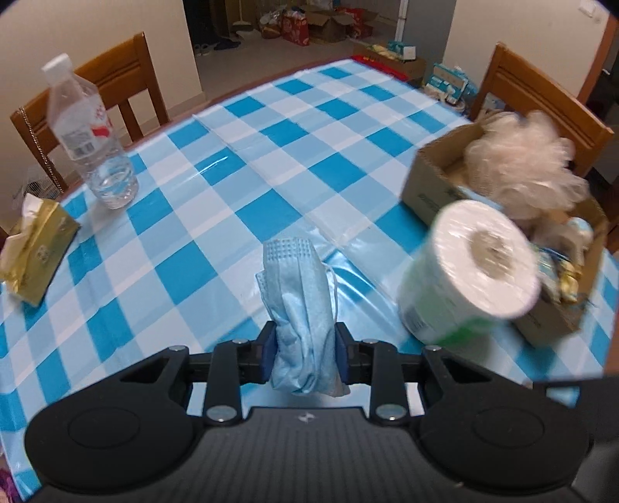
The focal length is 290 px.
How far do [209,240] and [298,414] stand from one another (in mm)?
276

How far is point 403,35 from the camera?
1.633 metres

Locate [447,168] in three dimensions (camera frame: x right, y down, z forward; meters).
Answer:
(0.195, -0.128, 0.350)

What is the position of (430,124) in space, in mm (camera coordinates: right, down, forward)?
(215, -236, 428)

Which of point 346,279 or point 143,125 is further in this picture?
point 143,125

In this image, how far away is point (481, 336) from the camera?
0.253m

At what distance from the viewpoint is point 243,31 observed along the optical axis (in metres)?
2.673

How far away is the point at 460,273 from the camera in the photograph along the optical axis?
178 millimetres

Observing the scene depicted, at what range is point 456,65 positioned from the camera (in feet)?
4.383

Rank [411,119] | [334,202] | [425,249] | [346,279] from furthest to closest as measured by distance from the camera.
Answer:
[411,119], [334,202], [346,279], [425,249]

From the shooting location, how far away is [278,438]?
52mm

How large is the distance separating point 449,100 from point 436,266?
1.687m

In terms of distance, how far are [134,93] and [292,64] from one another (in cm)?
209.3

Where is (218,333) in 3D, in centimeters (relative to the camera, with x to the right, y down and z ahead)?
(-8.3, 6.9, 25.8)

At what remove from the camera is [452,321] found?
0.634 ft

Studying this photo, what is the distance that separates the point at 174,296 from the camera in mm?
275

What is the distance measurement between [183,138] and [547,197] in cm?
51.4

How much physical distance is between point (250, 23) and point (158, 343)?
387.2cm

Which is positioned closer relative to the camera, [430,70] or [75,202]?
[75,202]

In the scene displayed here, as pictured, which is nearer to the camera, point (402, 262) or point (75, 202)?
point (402, 262)

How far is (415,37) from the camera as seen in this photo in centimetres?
157.5

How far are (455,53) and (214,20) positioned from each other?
119.83 inches

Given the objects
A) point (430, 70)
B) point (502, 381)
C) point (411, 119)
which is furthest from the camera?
point (430, 70)
